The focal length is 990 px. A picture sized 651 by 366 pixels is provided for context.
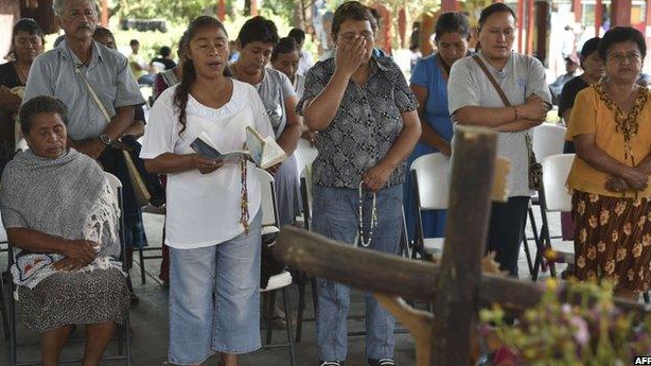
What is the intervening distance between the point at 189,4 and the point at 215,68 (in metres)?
26.8

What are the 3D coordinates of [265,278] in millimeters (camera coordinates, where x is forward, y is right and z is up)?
(4691, -283, -451)

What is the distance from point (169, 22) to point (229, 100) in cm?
2696

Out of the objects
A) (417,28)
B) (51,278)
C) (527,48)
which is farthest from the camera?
(417,28)

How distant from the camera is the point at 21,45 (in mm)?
6261

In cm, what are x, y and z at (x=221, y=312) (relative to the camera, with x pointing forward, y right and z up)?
(453, -48, -59)

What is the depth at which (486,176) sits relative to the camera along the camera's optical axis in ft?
6.27

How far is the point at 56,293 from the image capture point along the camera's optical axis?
14.1ft

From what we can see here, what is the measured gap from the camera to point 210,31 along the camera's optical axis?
4.26 metres

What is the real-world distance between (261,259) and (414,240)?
4.33 feet

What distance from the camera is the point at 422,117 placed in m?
5.78

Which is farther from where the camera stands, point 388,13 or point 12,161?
point 388,13

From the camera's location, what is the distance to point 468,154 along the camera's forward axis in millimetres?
1899

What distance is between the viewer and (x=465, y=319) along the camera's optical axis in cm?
201

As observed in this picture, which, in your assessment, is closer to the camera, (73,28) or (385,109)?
(385,109)

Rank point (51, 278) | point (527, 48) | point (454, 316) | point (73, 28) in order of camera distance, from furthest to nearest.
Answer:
point (527, 48) > point (73, 28) > point (51, 278) > point (454, 316)

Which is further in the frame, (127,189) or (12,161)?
(127,189)

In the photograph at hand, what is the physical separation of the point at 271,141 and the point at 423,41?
1012 inches

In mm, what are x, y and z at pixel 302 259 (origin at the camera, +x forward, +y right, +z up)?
(2088, -48, -160)

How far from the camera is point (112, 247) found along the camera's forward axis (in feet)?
14.9

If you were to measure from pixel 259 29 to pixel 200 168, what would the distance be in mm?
1373

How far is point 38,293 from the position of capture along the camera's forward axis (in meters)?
4.31

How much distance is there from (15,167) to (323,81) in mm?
1437
